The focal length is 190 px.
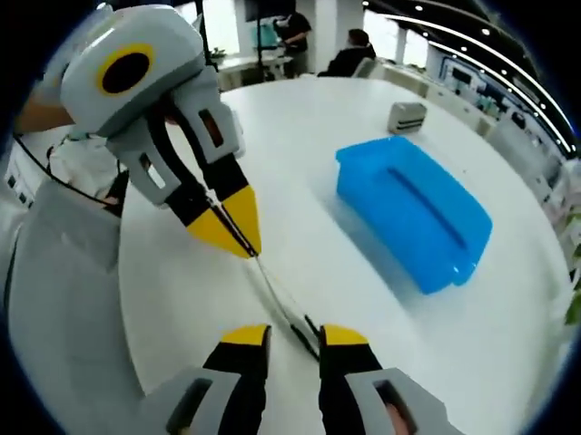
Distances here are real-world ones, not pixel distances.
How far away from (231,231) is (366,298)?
0.121 metres

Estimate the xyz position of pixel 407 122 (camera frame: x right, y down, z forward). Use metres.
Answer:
(0.228, -0.218, 0.291)

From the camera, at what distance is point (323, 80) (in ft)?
1.894

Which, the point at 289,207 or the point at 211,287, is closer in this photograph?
the point at 211,287

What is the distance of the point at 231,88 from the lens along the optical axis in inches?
82.36

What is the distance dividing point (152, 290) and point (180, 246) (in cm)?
5.7

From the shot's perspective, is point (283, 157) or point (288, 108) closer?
point (283, 157)

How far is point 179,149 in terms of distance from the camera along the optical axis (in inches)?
11.61

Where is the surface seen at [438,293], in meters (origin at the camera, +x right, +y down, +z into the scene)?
(0.146, 0.062, 0.145)

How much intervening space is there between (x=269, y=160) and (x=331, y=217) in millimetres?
125

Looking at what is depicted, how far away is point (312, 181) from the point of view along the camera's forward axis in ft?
0.748

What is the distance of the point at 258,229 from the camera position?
0.128 meters

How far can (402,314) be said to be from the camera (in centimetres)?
13.8

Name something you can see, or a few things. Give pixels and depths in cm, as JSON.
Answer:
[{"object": "tweezers", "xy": [302, 339], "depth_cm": 13.0}]

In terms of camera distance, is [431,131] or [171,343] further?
[431,131]

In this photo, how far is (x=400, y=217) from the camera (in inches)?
5.56

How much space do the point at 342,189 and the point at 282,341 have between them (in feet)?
0.527

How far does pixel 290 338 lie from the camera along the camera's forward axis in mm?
133
